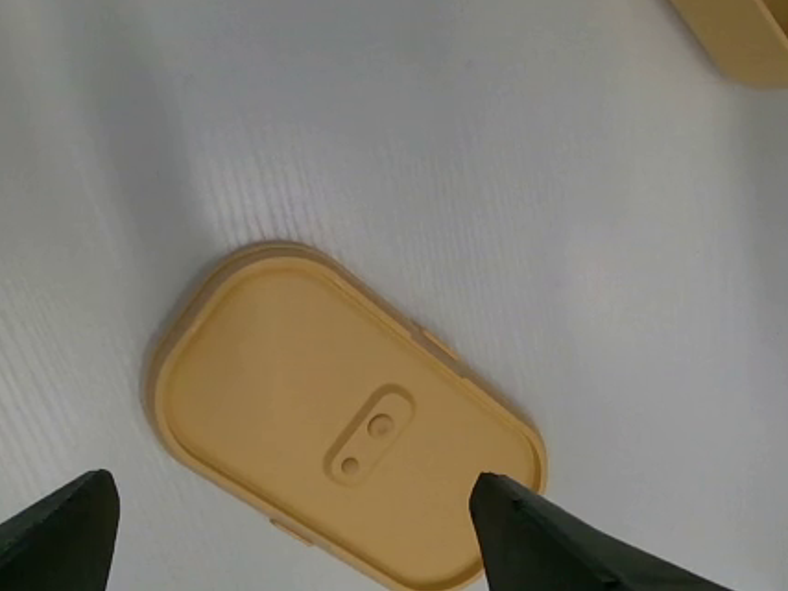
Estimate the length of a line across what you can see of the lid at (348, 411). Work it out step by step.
Actual size ≈ 10.3 cm
Endpoints: (271, 522), (412, 321)
Apparent size = √((412 - 271)² + (522 - 321)²) = 246 px
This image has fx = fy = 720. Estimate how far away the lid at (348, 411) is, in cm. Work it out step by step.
Distance = focal length · actual size / apparent size = 720 · 10.3 / 246 = 30.1 cm
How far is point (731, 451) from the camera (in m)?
0.37
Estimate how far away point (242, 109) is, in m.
0.26
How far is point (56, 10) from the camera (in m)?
0.24
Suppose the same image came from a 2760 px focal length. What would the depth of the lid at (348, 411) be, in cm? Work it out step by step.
Distance = focal length · actual size / apparent size = 2760 · 10.3 / 246 = 115.6 cm
